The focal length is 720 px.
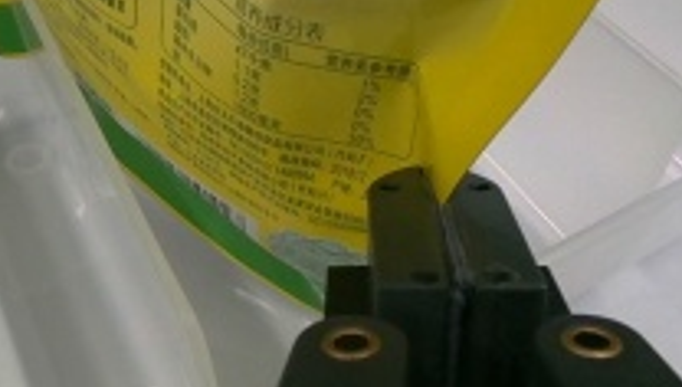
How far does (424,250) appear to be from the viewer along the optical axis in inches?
3.30

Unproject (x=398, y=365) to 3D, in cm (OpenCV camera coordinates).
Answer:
(0.5, 1.6, 6.6)

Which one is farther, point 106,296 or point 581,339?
point 106,296

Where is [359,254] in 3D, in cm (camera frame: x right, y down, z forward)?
(0.4, 1.1, 13.2)

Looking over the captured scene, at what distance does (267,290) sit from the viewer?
174 millimetres

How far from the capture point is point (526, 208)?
197mm

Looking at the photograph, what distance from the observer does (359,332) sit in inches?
2.83

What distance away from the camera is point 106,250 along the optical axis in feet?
0.603

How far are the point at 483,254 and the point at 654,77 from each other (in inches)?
6.21

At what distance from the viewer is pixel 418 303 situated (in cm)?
7.8

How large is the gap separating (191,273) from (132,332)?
0.020 meters

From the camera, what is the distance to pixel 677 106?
0.210 meters

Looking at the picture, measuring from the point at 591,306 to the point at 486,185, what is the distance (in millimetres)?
94

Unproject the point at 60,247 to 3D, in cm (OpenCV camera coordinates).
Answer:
(-7.1, 1.4, 18.4)

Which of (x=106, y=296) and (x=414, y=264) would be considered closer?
(x=414, y=264)

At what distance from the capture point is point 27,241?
184 millimetres

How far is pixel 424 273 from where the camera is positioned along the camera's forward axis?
0.080 metres

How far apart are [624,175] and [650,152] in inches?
0.51

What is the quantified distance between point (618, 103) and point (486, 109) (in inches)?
5.82

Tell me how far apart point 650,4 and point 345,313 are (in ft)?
0.529
